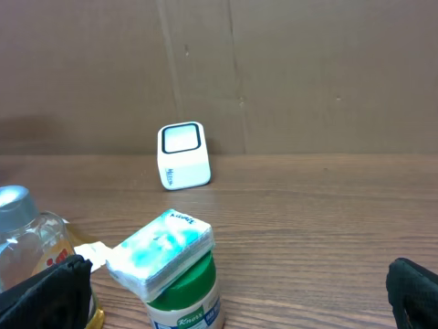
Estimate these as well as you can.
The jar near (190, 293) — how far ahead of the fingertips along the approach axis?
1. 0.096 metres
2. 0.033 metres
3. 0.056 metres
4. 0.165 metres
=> 1.
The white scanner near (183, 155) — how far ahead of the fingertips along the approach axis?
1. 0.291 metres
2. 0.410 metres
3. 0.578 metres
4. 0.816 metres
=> 2.
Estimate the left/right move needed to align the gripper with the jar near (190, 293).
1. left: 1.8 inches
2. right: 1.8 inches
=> 1.
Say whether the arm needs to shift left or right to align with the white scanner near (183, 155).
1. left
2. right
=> 1.
